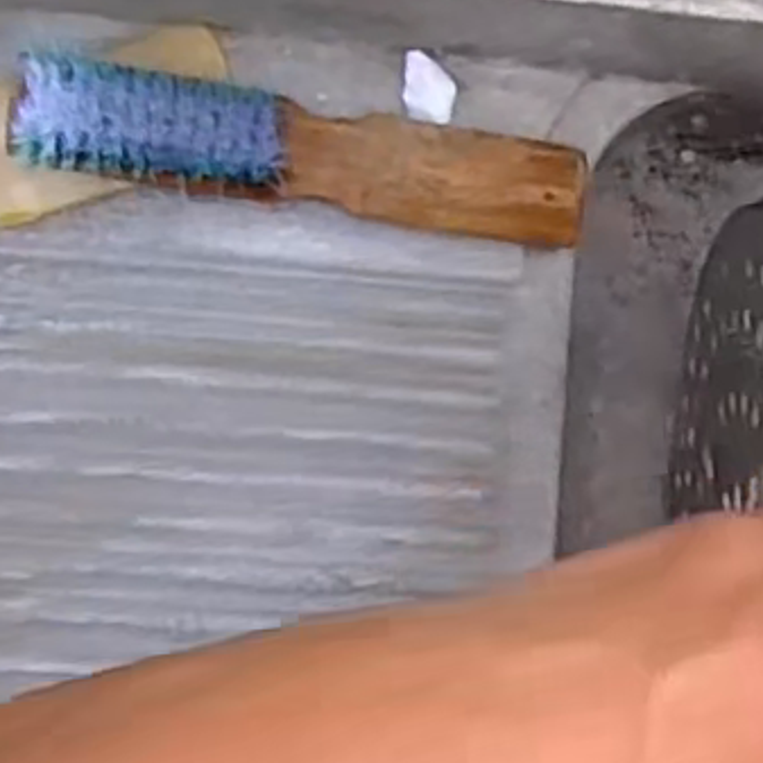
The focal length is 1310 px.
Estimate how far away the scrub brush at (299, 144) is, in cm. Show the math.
Opposite edges: (11, 104), (583, 199)
Physical span across the line of sight ~ 21.6 cm
Span in the image = sqrt((583 - 11)**2 + (199 - 104)**2) = 580 px
Depth = focal length * physical span / span in the image = 1310 * 21.6 / 580 = 48.8 cm
